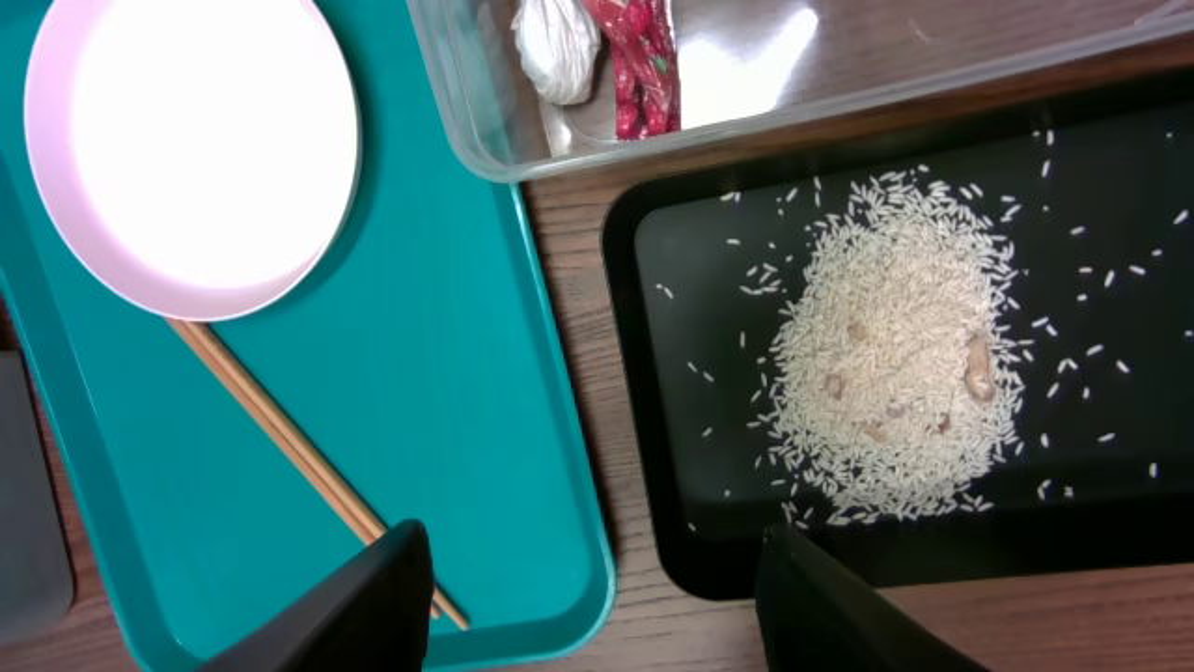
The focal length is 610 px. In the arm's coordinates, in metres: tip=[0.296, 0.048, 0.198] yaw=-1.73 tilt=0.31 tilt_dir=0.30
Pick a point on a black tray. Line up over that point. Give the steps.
Black tray: pixel (1116, 189)
Where the gripper would land: (653, 343)
Gap right in the image ~ 0.193 m
Gap up in the image ~ 0.073 m
Image right, in the arm's axes = (cos(yaw), sin(yaw)) = (cos(-1.73), sin(-1.73)) = (-0.159, -0.987)
Image up, in the arm's axes = (-sin(yaw), cos(yaw)) = (0.987, -0.159)
Move = gap right * image right + gap up * image up = 0.193 * (-0.159, -0.987) + 0.073 * (0.987, -0.159) = (0.041, -0.202) m
New position = tip + move = (0.296, 0.048) + (0.041, -0.202) = (0.337, -0.154) m
Length of the move = sqrt(0.041**2 + (-0.202)**2) = 0.206 m
Already lined up (within 0.02 m)? 0.206 >= 0.02, so no
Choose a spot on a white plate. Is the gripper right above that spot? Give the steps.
White plate: pixel (193, 124)
Where the gripper would land: (653, 343)
Gap right in the image ~ -0.242 m
Gap up in the image ~ 0.107 m
Image right, in the arm's axes = (cos(yaw), sin(yaw)) = (cos(-1.73), sin(-1.73)) = (-0.159, -0.987)
Image up, in the arm's axes = (-sin(yaw), cos(yaw)) = (0.987, -0.159)
Move = gap right * image right + gap up * image up = -0.242 * (-0.159, -0.987) + 0.107 * (0.987, -0.159) = (0.144, 0.222) m
New position = tip + move = (0.296, 0.048) + (0.144, 0.222) = (0.440, 0.270) m
Length of the move = sqrt(0.144**2 + 0.222**2) = 0.265 m
Lined up (within 0.02 m)? 0.265 >= 0.02, so no
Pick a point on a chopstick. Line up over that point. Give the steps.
Chopstick: pixel (355, 512)
Where the gripper would land: (653, 343)
Gap right in the image ~ -0.159 m
Gap up in the image ~ -0.100 m
Image right, in the arm's axes = (cos(yaw), sin(yaw)) = (cos(-1.73), sin(-1.73)) = (-0.159, -0.987)
Image up, in the arm's axes = (-sin(yaw), cos(yaw)) = (0.987, -0.159)
Move = gap right * image right + gap up * image up = -0.159 * (-0.159, -0.987) + (-0.100) * (0.987, -0.159) = (-0.073, 0.173) m
New position = tip + move = (0.296, 0.048) + (-0.073, 0.173) = (0.223, 0.221) m
Length of the move = sqrt((-0.073)**2 + 0.173**2) = 0.188 m
Already lined up (within 0.02 m)? 0.188 >= 0.02, so no
